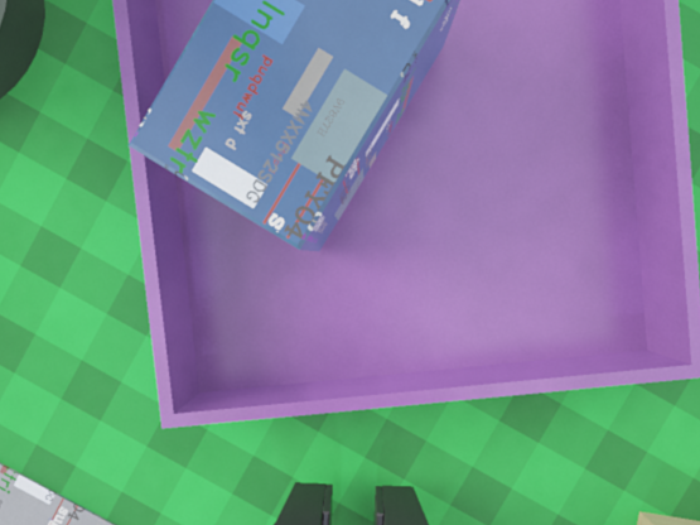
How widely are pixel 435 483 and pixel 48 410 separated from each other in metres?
0.11

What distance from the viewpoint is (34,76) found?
147mm

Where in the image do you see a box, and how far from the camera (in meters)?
(298, 90), 0.098 meters

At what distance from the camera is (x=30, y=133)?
0.482 ft

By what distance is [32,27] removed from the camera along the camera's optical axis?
14.2cm

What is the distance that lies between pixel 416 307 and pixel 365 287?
0.01 metres

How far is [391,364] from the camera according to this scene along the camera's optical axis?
0.464 feet

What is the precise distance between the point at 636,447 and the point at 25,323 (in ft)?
0.58

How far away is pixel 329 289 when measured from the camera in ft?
0.47

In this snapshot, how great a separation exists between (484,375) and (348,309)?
0.04m

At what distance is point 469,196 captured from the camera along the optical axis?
0.14 m

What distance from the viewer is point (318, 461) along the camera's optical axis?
0.477ft

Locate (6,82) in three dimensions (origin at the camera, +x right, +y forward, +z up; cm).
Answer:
(-9.4, 14.4, 4.9)

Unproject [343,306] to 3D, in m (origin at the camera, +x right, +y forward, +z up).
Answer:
(-0.002, 0.142, -0.012)

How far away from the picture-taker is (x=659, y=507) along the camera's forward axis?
142mm

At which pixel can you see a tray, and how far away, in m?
[449,224], 0.140 m
